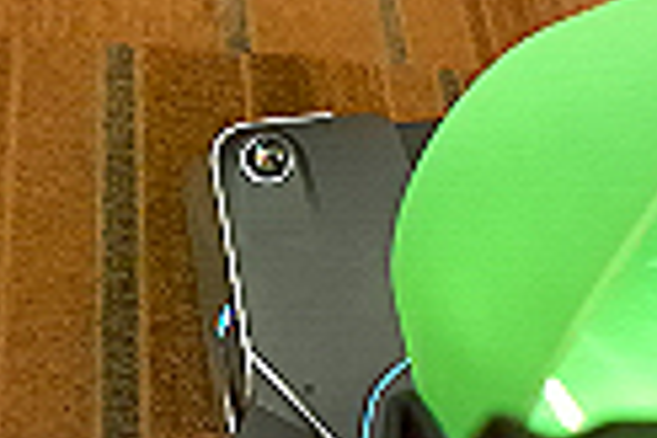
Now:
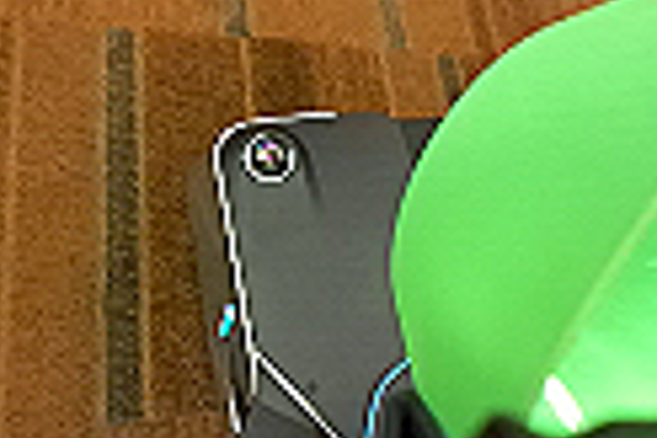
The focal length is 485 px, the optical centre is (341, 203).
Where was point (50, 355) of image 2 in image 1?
[46, 378]
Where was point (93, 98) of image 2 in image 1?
[92, 115]
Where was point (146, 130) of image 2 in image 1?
[146, 147]
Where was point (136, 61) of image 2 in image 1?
[135, 77]
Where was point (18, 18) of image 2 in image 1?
[17, 34]
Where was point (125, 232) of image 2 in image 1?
[124, 253]
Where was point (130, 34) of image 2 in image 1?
[130, 50]
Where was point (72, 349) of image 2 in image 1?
[67, 371]
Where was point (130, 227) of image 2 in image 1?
[129, 248]
